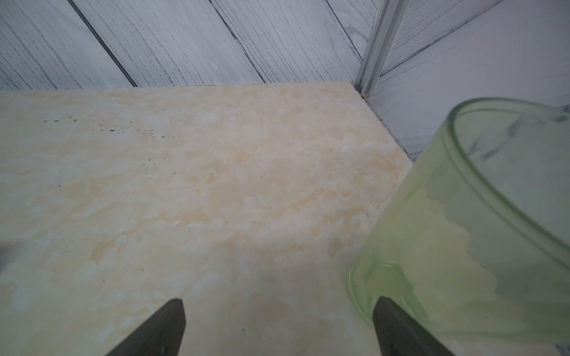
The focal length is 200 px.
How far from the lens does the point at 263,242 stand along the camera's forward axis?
181 millimetres

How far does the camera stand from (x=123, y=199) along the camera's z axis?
197mm

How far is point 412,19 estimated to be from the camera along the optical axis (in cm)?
29.3

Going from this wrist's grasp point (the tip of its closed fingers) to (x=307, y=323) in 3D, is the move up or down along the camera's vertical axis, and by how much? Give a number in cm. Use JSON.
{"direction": "down", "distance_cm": 4.6}

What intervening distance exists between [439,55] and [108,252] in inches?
17.34

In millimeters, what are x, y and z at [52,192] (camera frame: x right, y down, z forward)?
(-226, 8, 196)

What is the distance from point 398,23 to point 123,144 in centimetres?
41.4

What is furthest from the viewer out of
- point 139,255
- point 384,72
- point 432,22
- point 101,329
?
point 384,72

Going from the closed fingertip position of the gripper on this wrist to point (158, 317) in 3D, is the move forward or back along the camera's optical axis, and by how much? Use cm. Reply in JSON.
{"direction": "back", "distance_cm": 2.0}

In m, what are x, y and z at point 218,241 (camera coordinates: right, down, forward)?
(-0.056, 0.049, 0.179)

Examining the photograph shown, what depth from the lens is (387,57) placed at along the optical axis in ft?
1.089

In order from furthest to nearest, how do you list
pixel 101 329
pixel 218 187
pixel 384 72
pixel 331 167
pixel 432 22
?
pixel 384 72 → pixel 432 22 → pixel 331 167 → pixel 218 187 → pixel 101 329

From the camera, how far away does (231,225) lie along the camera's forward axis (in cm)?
19.0

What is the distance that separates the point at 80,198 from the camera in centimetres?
19.4

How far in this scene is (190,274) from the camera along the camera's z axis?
16.2 cm

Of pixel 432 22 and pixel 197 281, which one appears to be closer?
pixel 197 281

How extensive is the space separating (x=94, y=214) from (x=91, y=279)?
0.194 ft

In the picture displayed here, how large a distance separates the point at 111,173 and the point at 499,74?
0.448 m

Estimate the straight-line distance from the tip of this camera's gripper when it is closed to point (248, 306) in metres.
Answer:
0.072

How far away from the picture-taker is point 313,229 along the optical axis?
0.633 feet

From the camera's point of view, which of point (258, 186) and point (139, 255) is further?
point (258, 186)

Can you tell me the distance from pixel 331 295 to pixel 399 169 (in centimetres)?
17.3

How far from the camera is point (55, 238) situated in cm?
17.0

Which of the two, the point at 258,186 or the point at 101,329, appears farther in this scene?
the point at 258,186

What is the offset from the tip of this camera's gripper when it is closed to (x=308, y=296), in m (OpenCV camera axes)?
(0.021, 0.033, 0.063)

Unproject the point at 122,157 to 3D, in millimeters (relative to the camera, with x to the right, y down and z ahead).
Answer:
(-182, -28, 229)

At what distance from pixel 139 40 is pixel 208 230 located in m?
0.318
